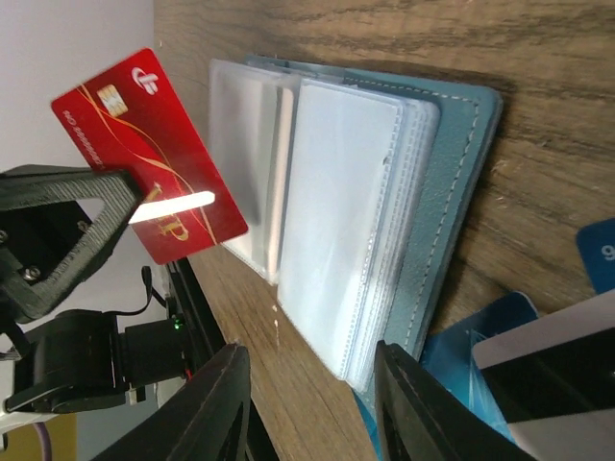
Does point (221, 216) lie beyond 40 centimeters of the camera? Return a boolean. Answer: false
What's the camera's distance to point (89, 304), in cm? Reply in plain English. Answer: Roughly 67.4 centimeters from the viewpoint.
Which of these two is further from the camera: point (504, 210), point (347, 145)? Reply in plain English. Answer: point (347, 145)
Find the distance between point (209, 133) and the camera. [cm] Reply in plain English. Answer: It's about 19.4 centimeters away.
